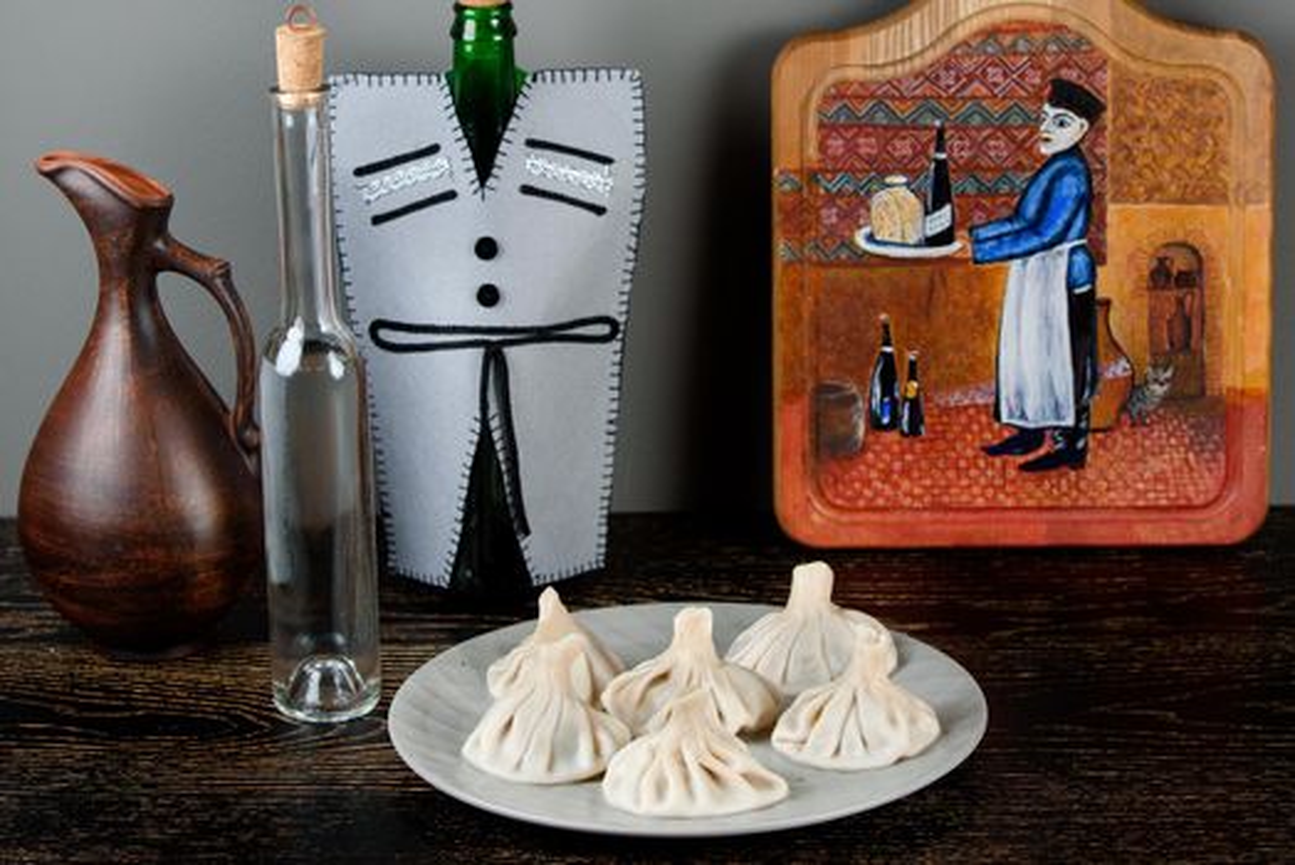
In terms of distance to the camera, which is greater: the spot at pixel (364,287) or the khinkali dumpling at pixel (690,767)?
spot at pixel (364,287)
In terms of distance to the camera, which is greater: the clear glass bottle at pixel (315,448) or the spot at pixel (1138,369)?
spot at pixel (1138,369)
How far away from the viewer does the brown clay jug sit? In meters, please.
1.58
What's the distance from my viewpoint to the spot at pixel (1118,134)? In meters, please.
1.76
